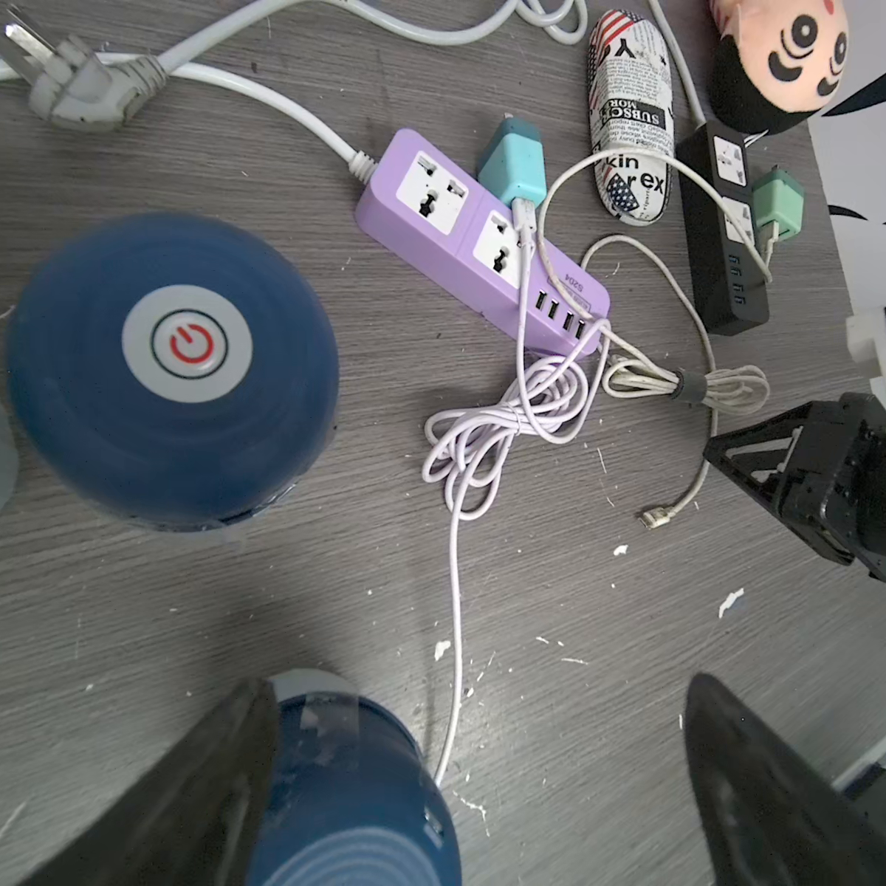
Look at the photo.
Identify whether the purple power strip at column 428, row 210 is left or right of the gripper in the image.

left

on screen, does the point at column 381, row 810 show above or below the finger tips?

below

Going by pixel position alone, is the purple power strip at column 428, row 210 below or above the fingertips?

above

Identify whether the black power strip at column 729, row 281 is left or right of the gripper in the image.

right

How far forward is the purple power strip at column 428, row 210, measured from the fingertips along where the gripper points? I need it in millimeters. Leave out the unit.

227

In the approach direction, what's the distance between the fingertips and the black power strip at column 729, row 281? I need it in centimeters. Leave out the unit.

32.4

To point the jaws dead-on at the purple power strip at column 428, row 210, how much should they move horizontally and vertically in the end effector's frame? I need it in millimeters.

left by 21, up by 64

